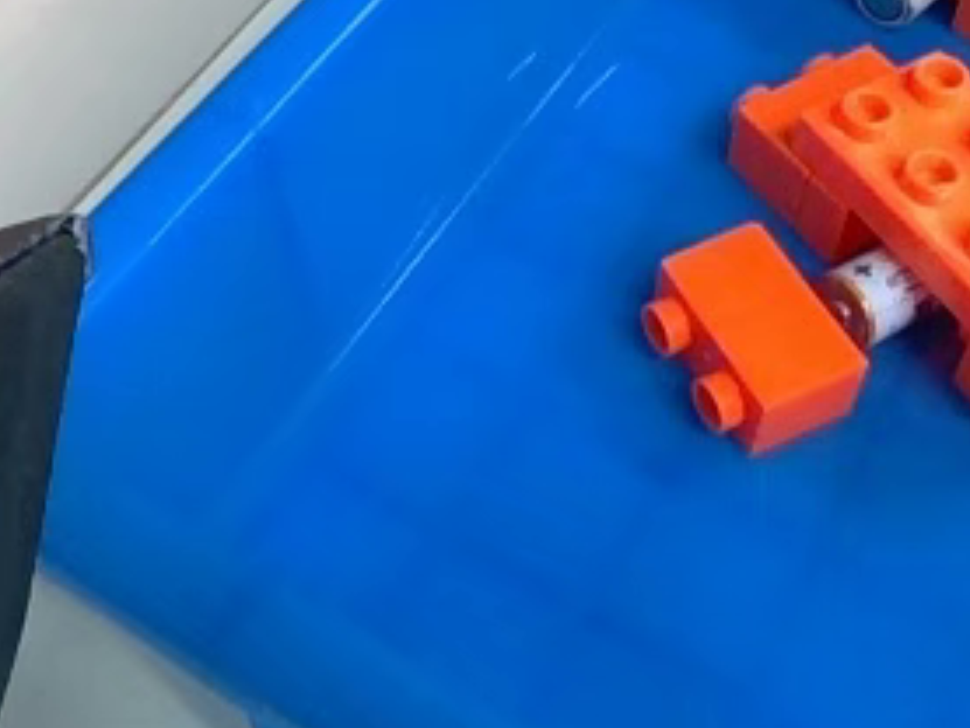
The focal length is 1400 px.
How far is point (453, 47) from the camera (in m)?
0.210
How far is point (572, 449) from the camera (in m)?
0.202
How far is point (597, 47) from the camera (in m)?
0.255
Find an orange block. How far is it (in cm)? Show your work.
Pixel: (775, 365)
Opposite edges: (690, 248), (811, 428)
Size in the image = √((811 − 690)² + (428 − 248)²) = 217 px
Physical size ≈ 3.1 cm
Distance = focal length × physical size / size in the image = 1400 × 3.1 / 217 = 20.0 cm
